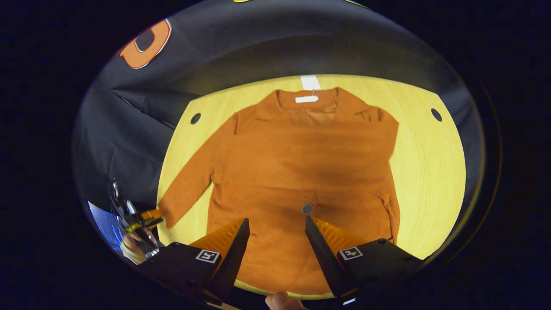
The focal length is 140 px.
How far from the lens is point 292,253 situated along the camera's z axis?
0.693ft

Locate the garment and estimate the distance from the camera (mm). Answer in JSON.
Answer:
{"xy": [301, 172], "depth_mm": 255}

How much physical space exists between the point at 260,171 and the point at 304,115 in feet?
0.604

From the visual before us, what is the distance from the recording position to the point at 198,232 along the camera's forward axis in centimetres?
29.4

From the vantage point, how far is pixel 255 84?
427mm

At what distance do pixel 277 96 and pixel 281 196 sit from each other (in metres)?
0.284

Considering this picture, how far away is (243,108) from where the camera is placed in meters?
0.397

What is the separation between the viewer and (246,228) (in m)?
0.126

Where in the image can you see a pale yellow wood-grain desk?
[431,163]

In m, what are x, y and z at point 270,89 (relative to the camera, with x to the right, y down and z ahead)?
(-0.018, -0.249, 0.394)

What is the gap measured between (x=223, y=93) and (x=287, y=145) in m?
0.393

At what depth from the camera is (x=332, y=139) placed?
26.6 cm

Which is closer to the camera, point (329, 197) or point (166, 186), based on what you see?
point (329, 197)

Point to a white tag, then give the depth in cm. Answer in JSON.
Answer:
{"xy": [306, 99], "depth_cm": 32.8}

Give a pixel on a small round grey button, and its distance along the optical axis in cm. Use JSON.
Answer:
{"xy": [307, 209], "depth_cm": 23.4}

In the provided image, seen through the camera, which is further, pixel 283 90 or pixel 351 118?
pixel 283 90

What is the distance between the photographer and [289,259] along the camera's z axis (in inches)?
8.16

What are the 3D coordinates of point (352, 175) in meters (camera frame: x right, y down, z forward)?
(0.138, 0.035, 0.224)

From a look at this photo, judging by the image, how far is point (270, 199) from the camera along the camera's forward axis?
26.5 centimetres

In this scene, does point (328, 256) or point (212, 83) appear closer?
point (328, 256)

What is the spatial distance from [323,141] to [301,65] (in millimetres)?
289
